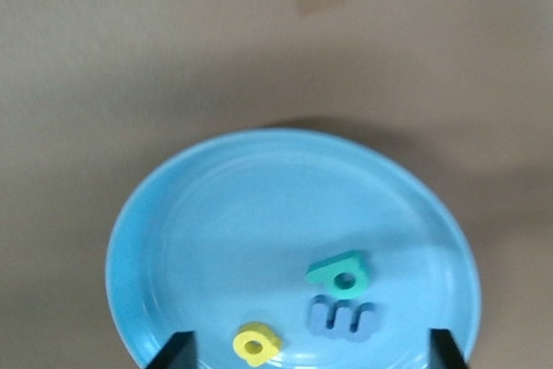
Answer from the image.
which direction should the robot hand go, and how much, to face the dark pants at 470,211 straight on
I can't find the dark pants in this picture.

